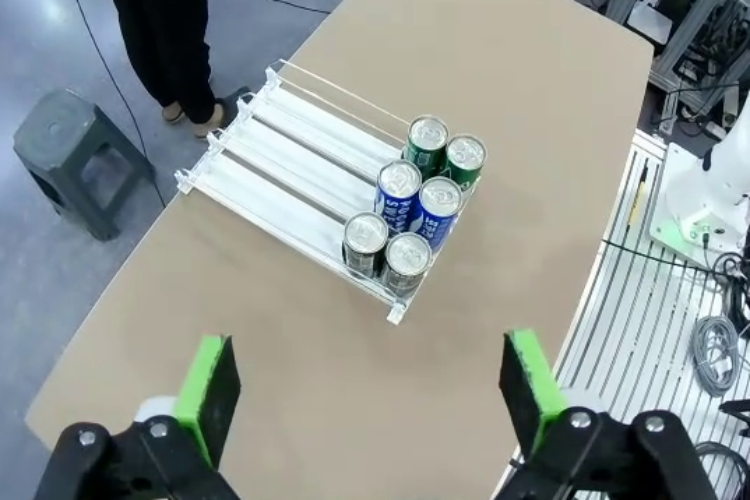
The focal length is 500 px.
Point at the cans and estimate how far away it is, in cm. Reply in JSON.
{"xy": [421, 203], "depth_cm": 57.5}
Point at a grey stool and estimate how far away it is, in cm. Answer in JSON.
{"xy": [77, 161], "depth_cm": 131.2}
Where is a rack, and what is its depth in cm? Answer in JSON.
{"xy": [288, 148], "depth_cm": 75.7}
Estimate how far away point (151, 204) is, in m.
1.67
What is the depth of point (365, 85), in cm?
82.3
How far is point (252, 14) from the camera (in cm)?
212.5
